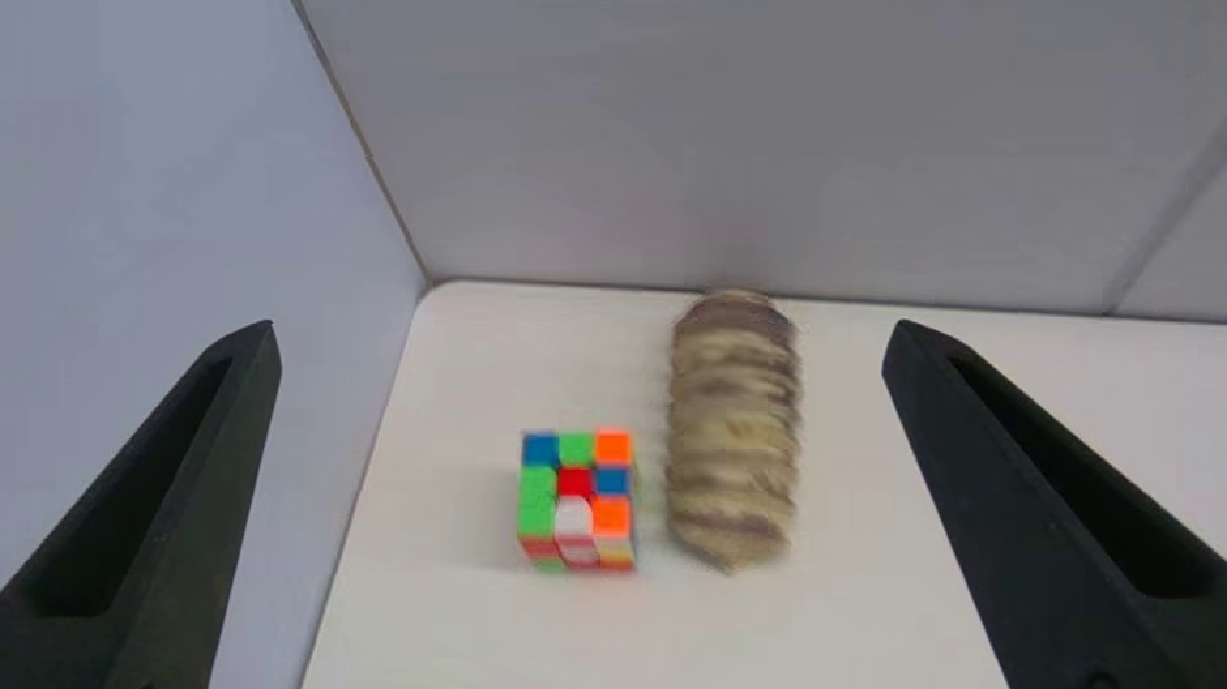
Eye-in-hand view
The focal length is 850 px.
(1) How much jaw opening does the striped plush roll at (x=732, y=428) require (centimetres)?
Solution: About 6.9 centimetres.
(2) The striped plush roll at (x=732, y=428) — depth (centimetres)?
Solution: Depth: 43.2 centimetres.
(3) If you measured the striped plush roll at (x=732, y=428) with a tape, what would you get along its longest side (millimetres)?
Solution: Maybe 157 millimetres.
